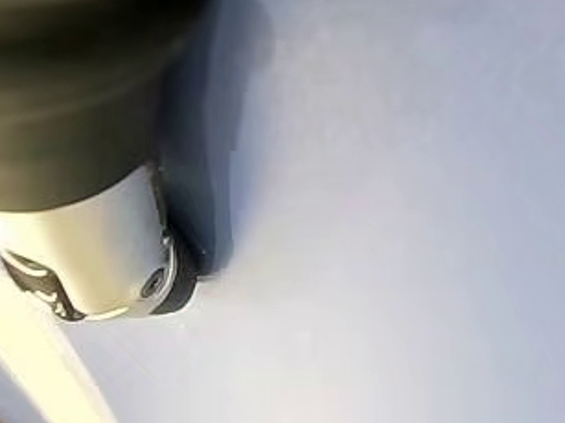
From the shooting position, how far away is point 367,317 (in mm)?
121

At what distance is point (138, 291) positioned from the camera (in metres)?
0.136

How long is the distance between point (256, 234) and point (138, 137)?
0.035m

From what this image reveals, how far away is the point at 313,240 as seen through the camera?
115 mm

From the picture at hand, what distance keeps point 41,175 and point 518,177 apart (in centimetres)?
7.6

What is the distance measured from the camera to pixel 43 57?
7.9cm

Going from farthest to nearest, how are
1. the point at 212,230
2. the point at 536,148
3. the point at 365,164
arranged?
the point at 212,230 > the point at 365,164 > the point at 536,148

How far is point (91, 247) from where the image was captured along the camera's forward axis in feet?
0.386

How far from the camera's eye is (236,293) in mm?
150

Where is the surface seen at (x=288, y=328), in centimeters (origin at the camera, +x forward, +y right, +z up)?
(14.4, 0.1, -2.8)

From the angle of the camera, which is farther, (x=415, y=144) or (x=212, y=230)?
(x=212, y=230)

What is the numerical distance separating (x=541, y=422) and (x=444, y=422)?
2.3 cm

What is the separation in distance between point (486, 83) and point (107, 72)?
5.3 cm

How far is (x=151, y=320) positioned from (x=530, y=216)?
13.6cm

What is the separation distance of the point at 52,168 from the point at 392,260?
0.199 ft

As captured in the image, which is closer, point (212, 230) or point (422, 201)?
point (422, 201)

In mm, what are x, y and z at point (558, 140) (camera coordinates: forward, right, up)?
(70, 34, 9)

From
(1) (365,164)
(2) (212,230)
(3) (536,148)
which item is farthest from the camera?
(2) (212,230)

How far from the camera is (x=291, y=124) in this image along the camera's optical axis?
101 mm

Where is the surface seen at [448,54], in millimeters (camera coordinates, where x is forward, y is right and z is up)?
(72, 21, 20)

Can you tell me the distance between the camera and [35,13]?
7.3 centimetres

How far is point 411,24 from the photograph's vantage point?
7.2 cm
